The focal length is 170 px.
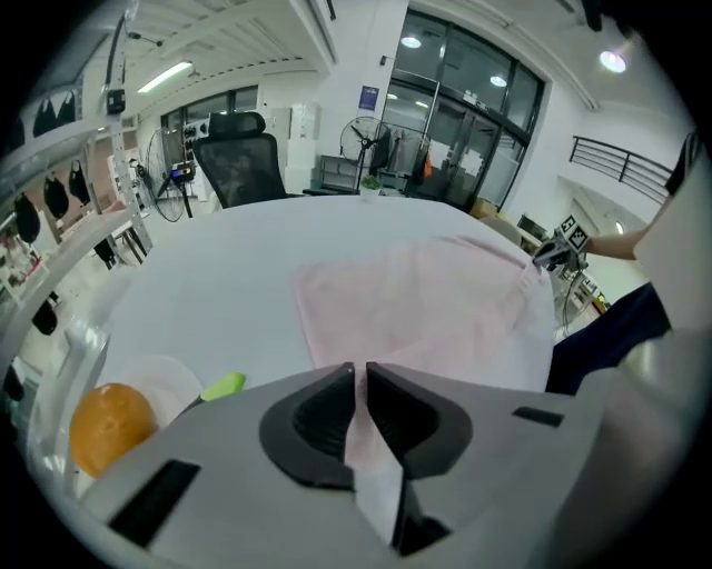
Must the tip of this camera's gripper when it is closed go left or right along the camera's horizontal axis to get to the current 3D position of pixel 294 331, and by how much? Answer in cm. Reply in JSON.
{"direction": "left", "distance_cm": 7.2}

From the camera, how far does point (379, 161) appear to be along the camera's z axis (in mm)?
2809

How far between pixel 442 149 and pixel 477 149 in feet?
2.886

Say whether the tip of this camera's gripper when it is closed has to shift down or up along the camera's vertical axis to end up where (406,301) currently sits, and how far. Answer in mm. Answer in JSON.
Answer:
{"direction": "up", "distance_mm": 29}

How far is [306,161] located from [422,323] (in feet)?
10.815

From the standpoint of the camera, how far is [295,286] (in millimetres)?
210

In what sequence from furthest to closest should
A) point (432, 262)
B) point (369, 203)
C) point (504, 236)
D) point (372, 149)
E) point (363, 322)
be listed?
point (372, 149) → point (504, 236) → point (369, 203) → point (432, 262) → point (363, 322)

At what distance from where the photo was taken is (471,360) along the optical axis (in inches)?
6.57

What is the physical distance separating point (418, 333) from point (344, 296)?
0.334ft

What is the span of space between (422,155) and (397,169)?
67.6 cm

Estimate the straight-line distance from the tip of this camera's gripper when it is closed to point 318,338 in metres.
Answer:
0.070

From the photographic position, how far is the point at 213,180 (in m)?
0.598

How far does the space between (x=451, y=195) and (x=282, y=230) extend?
4.320 meters

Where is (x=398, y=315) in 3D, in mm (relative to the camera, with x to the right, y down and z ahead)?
(52, 39, 203)

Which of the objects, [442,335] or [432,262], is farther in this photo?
[432,262]

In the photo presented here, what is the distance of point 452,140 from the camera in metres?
2.560

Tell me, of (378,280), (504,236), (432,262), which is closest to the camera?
(378,280)

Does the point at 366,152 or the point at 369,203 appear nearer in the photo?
the point at 369,203

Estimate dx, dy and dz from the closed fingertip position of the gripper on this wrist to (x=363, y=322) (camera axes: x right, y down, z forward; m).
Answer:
(0.000, -0.010, 0.076)

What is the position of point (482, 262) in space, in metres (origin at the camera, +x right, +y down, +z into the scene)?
(0.314, -0.053, 0.361)

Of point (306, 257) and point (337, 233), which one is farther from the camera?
point (337, 233)

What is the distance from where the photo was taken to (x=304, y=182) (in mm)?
2707

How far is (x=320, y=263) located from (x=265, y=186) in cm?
97.5

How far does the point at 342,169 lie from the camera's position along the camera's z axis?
2.851m

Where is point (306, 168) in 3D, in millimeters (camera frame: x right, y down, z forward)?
(-881, -2044, 2546)

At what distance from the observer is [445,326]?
0.657 ft

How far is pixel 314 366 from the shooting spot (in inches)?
5.56
